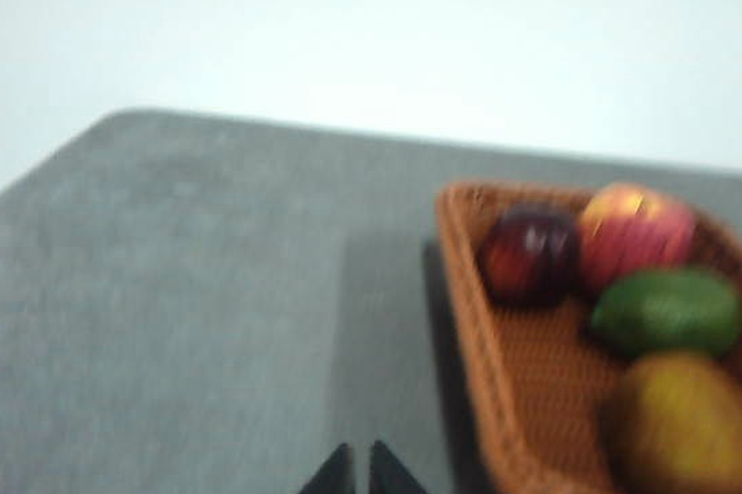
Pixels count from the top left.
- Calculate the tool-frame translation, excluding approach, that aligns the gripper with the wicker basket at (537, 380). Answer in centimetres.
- 9.4 centimetres right, 8.2 centimetres down
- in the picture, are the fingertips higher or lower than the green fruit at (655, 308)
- lower
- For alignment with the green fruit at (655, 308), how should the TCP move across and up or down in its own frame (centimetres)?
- 15.7 centimetres right, 4.4 centimetres down
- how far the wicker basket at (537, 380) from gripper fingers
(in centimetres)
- approx. 23.3 centimetres
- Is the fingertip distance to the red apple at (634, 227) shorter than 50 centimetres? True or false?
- true
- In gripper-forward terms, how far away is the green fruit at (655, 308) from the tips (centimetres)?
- approx. 20.8 centimetres
